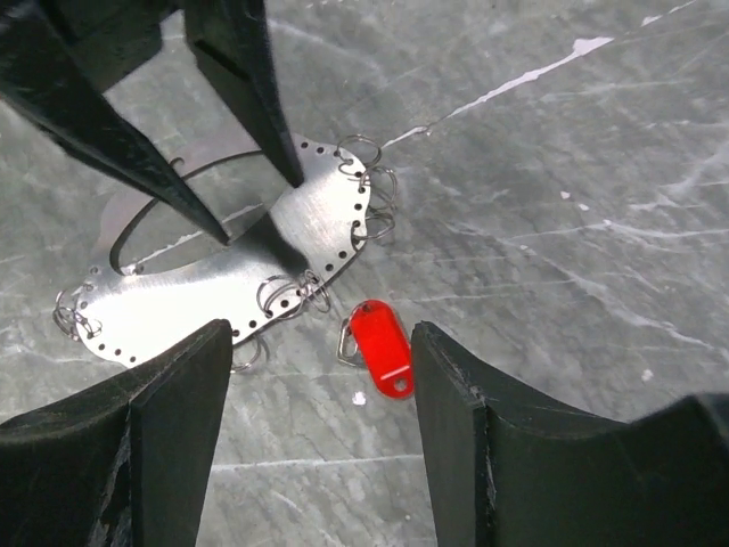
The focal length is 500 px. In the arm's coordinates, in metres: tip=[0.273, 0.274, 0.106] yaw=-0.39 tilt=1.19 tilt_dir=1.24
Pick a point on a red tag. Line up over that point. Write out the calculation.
Red tag: pixel (376, 329)
Spot straight below the gripper: (357, 370)
Offset right in the image ≈ 0.010 m
Offset up in the image ≈ 0.019 m
Image right, in the arm's axes = (cos(yaw), sin(yaw)) = (cos(-0.39), sin(-0.39)) = (0.925, -0.380)
Image up, in the arm's axes = (-sin(yaw), cos(yaw)) = (0.380, 0.925)
Move = offset right × image right + offset up × image up = 0.010 × (0.925, -0.380) + 0.019 × (0.380, 0.925) = (0.016, 0.014) m
New position = tip + move = (0.273, 0.274) + (0.016, 0.014) = (0.289, 0.288) m
Distance to move = √(0.016² + 0.014²) = 0.021 m
Already lined up (within 0.02 m)? 0.021 ≥ 0.02, so no
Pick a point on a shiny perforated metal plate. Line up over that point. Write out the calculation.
Shiny perforated metal plate: pixel (145, 308)
Spot straight below the gripper: (357, 370)
Offset right in the image ≈ -0.113 m
Offset up in the image ≈ 0.035 m
Image right, in the arm's axes = (cos(yaw), sin(yaw)) = (cos(-0.39), sin(-0.39)) = (0.925, -0.380)
Image up, in the arm's axes = (-sin(yaw), cos(yaw)) = (0.380, 0.925)
Move = offset right × image right + offset up × image up = -0.113 × (0.925, -0.380) + 0.035 × (0.380, 0.925) = (-0.091, 0.075) m
New position = tip + move = (0.273, 0.274) + (-0.091, 0.075) = (0.182, 0.349) m
Distance to move = √((-0.091)² + 0.075²) = 0.118 m
Already lined up (within 0.02 m)? 0.118 ≥ 0.02, so no
